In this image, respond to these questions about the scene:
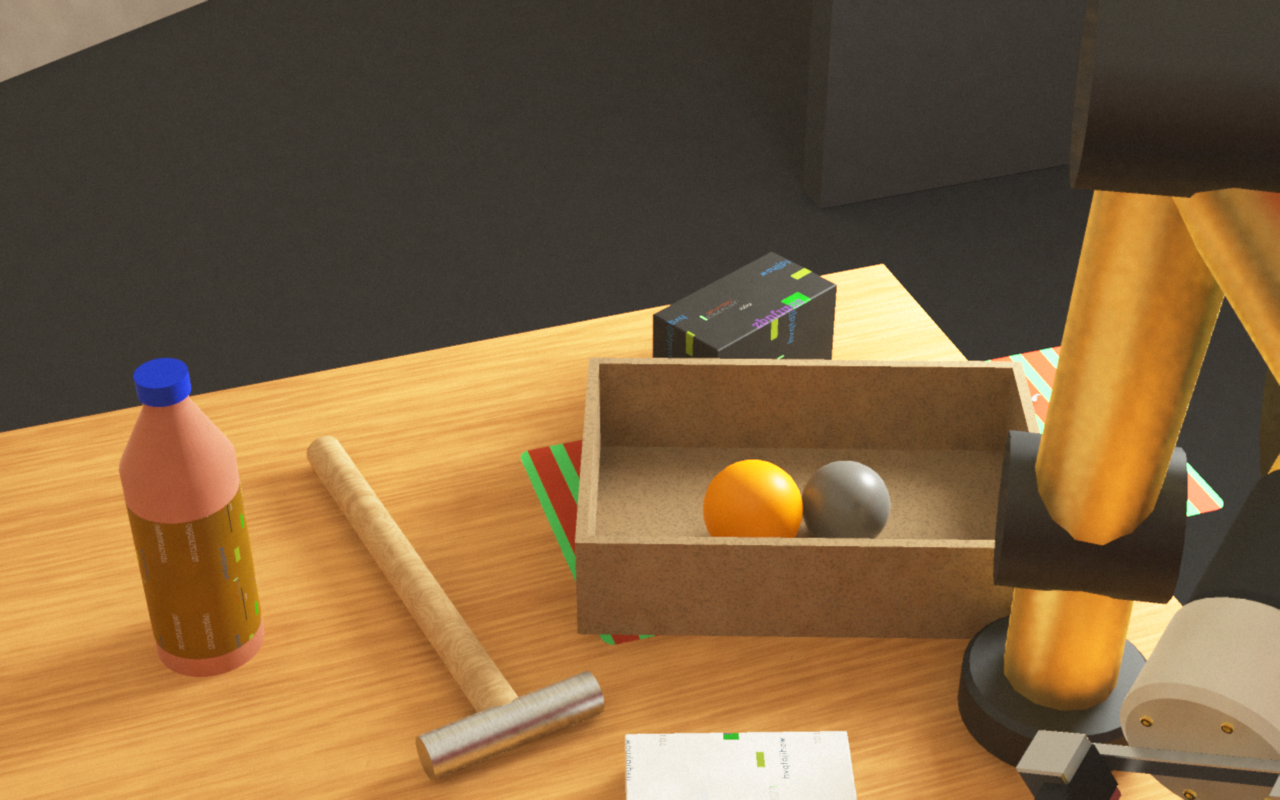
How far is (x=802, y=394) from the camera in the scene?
1285 millimetres

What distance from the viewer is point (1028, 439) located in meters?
1.003

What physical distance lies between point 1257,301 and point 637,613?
1.653 feet

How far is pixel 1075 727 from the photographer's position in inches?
41.18

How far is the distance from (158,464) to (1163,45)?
0.610 m

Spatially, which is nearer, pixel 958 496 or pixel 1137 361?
pixel 1137 361

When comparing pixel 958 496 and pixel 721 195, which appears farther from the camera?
pixel 721 195

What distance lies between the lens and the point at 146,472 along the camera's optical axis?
1.047 metres

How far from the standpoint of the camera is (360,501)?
1.230 metres

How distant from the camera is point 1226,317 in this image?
9.816 ft

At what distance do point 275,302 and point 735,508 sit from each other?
1.988 metres

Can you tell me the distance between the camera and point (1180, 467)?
982mm

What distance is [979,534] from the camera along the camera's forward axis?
1.234m

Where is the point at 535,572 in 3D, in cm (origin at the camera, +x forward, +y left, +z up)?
(120.9, 6.9, -11.3)

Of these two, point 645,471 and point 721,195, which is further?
point 721,195

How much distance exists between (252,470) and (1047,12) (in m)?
2.263

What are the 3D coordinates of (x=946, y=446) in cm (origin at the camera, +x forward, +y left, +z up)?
(130.9, -21.8, -3.3)
